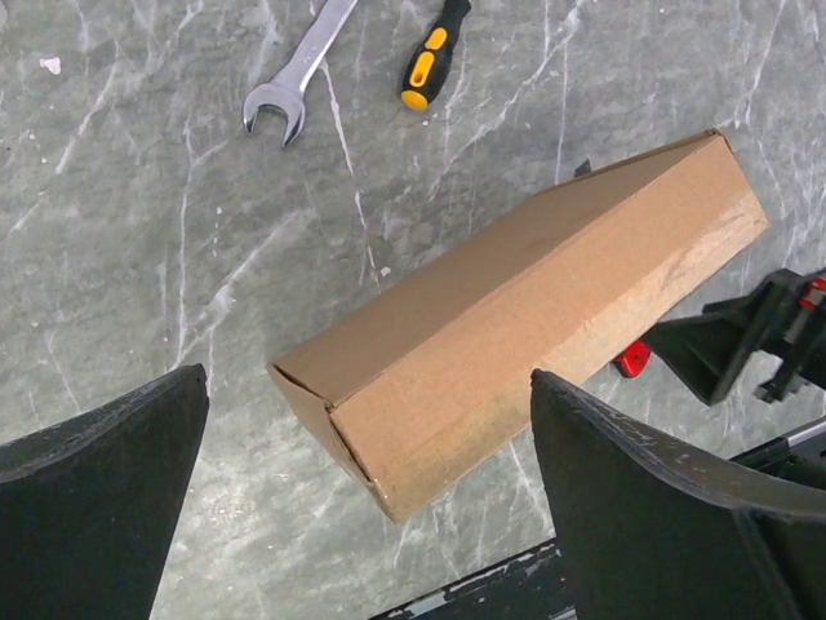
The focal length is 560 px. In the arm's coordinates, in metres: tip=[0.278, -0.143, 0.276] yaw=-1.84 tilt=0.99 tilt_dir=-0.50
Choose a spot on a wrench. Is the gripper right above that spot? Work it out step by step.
Wrench: at (279, 93)
Going straight down, the gripper lands at: (255, 358)
Gap right in the picture ≈ 0.010 m
Gap up in the picture ≈ 0.187 m
Picture right, in the arm's axes = (cos(yaw), sin(yaw)) = (cos(-1.84), sin(-1.84)) = (-0.266, -0.964)
Picture up, in the arm's axes = (-sin(yaw), cos(yaw)) = (0.964, -0.266)
Move = gap right × picture right + gap up × picture up = 0.010 × (-0.266, -0.964) + 0.187 × (0.964, -0.266) = (0.178, -0.059) m
Goal = tip + move = (0.278, -0.143) + (0.178, -0.059) = (0.456, -0.202) m
Distance to move = √(0.178² + (-0.059)²) = 0.188 m
Lined up (within 0.02 m)? 0.188 ≥ 0.02, so no
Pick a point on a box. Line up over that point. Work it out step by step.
Box: at (404, 386)
Going straight down, the gripper lands at: (255, 358)
Gap right in the picture ≈ 0.043 m
Gap up in the picture ≈ -0.008 m
Picture right, in the arm's axes = (cos(yaw), sin(yaw)) = (cos(-1.84), sin(-1.84)) = (-0.266, -0.964)
Picture up, in the arm's axes = (-sin(yaw), cos(yaw)) = (0.964, -0.266)
Move = gap right × picture right + gap up × picture up = 0.043 × (-0.266, -0.964) + (-0.008) × (0.964, -0.266) = (-0.019, -0.039) m
Goal = tip + move = (0.278, -0.143) + (-0.019, -0.039) = (0.259, -0.182) m
Distance to move = √((-0.019)² + (-0.039)²) = 0.043 m
Already lined up (within 0.02 m)? 0.043 ≥ 0.02, so no
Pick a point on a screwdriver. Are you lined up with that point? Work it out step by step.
Screwdriver: at (430, 58)
Going straight down, the gripper lands at: (255, 358)
Gap right in the picture ≈ 0.115 m
Gap up in the picture ≈ 0.222 m
Picture right, in the arm's axes = (cos(yaw), sin(yaw)) = (cos(-1.84), sin(-1.84)) = (-0.266, -0.964)
Picture up, in the arm's axes = (-sin(yaw), cos(yaw)) = (0.964, -0.266)
Move = gap right × picture right + gap up × picture up = 0.115 × (-0.266, -0.964) + 0.222 × (0.964, -0.266) = (0.183, -0.170) m
Goal = tip + move = (0.278, -0.143) + (0.183, -0.170) = (0.461, -0.313) m
Distance to move = √(0.183² + (-0.170)²) = 0.250 m
Lined up (within 0.02 m)? 0.250 ≥ 0.02, so no
